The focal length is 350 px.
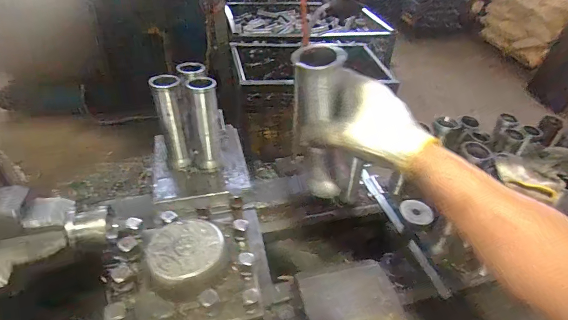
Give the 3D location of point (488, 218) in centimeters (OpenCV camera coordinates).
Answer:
(18.9, 5.4, 30.4)

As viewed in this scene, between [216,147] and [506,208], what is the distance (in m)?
0.547

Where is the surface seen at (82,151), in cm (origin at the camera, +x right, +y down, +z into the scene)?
(-128.7, -5.3, 240.0)

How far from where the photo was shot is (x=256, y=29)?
222.4 cm

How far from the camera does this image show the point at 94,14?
7.427 feet

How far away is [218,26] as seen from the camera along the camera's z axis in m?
2.108

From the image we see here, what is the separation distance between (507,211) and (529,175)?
383mm

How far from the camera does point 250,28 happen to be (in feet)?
7.273

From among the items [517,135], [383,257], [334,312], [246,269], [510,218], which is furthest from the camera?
[517,135]

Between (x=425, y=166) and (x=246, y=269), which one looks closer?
(x=425, y=166)

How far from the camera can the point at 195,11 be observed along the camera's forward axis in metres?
2.200

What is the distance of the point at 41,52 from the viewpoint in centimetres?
228.9

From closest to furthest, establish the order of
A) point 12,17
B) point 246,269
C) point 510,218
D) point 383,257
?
point 510,218
point 246,269
point 383,257
point 12,17

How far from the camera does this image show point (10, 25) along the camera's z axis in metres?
2.192

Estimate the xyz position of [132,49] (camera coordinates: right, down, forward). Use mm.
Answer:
(-966, -716, 2359)

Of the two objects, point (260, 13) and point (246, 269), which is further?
point (260, 13)

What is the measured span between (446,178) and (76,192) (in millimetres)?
1395

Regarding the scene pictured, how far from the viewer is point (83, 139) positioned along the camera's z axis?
240.7 centimetres

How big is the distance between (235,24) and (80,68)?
1.023 m

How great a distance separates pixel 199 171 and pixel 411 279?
0.472m

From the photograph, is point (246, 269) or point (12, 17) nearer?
point (246, 269)

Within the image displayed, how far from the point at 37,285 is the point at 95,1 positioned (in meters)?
2.000

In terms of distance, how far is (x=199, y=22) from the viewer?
7.272 feet
